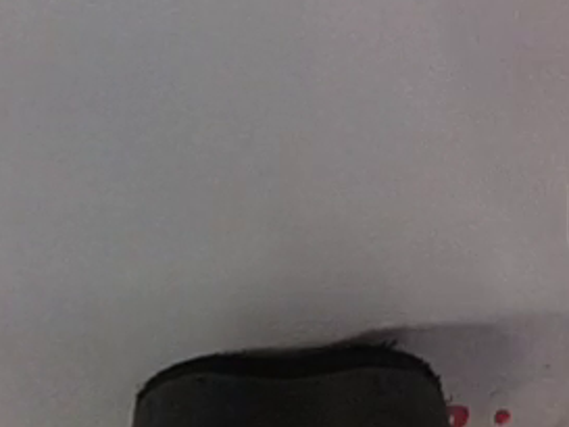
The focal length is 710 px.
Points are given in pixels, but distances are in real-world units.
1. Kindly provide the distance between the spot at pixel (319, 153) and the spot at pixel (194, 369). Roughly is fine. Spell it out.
Three centimetres
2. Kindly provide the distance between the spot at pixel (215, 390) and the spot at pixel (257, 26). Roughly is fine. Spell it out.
Four centimetres
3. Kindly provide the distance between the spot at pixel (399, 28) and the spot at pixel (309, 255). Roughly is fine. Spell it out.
Three centimetres
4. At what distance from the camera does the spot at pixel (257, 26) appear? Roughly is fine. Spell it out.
Six centimetres
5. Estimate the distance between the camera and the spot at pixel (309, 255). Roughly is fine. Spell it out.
Eight centimetres
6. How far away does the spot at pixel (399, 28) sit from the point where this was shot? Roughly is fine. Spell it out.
Six centimetres
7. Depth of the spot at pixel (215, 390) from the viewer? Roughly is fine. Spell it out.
Eight centimetres
